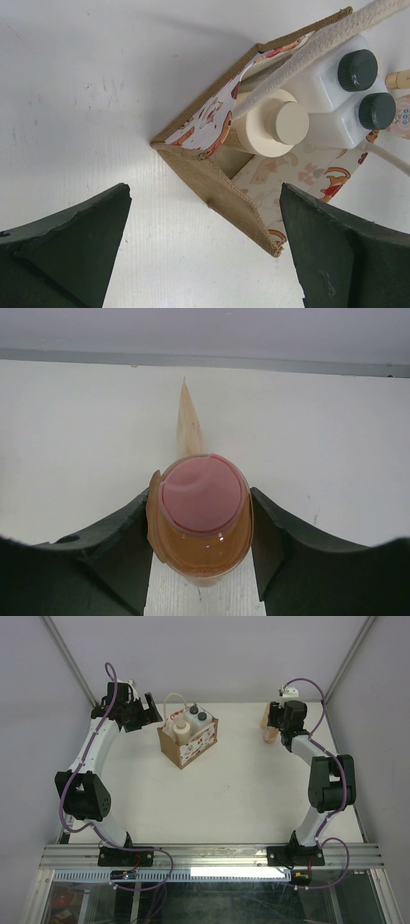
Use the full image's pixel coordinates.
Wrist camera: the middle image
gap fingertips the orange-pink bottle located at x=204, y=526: 0.050 metres
